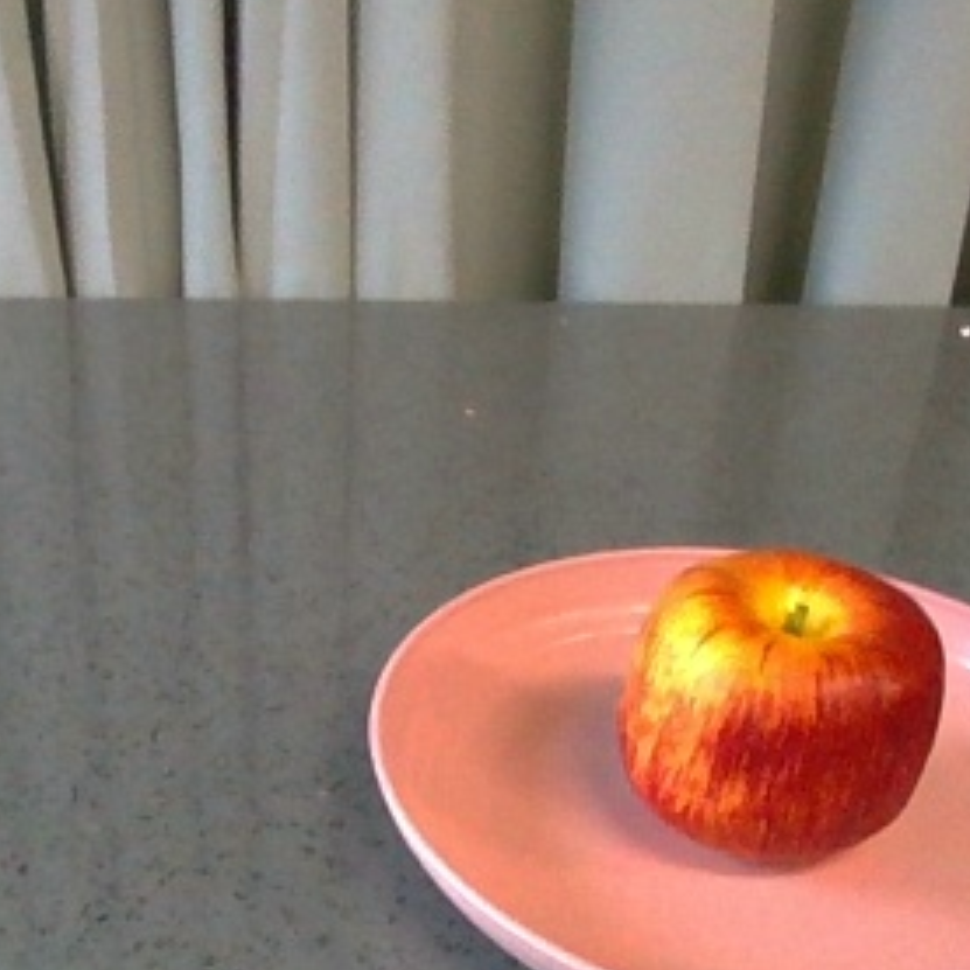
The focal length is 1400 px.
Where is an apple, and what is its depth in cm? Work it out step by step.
Pixel: (779, 709)
Opposite edges: (631, 657), (927, 755)
Size in the image = sqrt((927 - 631)^2 + (755 - 657)^2) = 312 px
True size ≈ 6.7 cm
Distance from the camera = focal length * true size / size in the image = 1400 * 6.7 / 312 = 30.1 cm
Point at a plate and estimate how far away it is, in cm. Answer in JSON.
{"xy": [957, 943], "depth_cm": 30.6}
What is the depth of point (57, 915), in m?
0.321
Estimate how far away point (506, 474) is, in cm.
54.6
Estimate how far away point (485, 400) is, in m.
0.615
